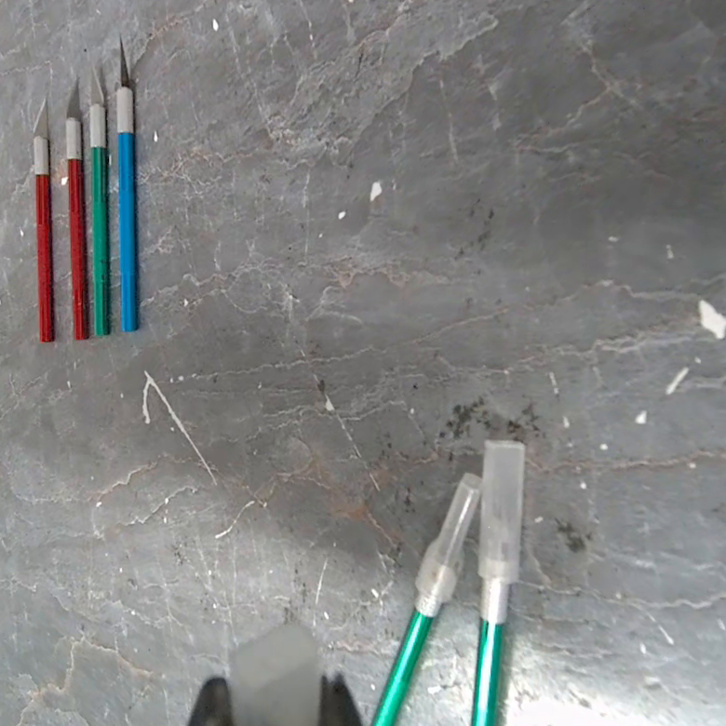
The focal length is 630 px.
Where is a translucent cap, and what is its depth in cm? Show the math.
Position in the image: (435, 585)
Opposite edges: (426, 615), (467, 473)
Span in pixels = √((467 - 426)² + (615 - 473)²) = 148 px
Real span ≈ 4.9 cm
Depth = focal length · real span / span in pixels = 630 · 4.9 / 148 = 20.9 cm
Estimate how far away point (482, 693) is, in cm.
20.0
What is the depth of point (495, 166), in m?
0.198
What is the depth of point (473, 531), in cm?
20.7
